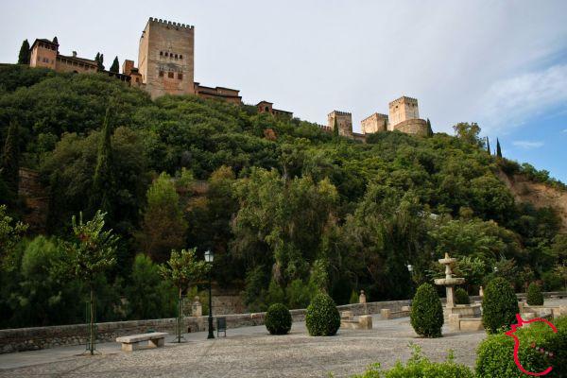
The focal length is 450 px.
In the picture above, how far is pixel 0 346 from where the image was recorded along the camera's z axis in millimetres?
12297

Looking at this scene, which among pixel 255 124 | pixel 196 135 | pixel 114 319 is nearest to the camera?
pixel 114 319

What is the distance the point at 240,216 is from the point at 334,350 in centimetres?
1769

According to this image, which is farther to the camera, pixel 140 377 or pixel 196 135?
pixel 196 135

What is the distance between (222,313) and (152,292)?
11.7 meters

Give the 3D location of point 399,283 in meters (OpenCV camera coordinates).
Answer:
(8.12, 6.66, 31.69)

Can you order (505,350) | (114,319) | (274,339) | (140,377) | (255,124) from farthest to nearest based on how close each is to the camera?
1. (255,124)
2. (114,319)
3. (274,339)
4. (140,377)
5. (505,350)

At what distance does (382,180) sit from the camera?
174ft

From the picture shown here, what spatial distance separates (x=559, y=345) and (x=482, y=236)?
37254mm

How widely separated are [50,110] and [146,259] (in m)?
31.7

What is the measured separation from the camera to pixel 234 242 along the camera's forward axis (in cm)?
2900

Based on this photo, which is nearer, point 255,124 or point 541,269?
point 541,269

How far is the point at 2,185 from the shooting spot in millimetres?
25000

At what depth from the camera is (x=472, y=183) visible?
200 ft

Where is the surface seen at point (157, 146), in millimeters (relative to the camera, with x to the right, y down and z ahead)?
(-12212, -4162, 43719)

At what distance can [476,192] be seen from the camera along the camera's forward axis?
5872 centimetres

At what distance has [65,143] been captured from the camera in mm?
33719

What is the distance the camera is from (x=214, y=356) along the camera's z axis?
10758 millimetres

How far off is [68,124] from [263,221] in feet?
89.5

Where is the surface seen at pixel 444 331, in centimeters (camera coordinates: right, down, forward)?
(561, 495, 1572)

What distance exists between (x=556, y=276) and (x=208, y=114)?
45.0 meters

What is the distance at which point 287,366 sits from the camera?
8828mm

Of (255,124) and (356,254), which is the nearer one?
(356,254)
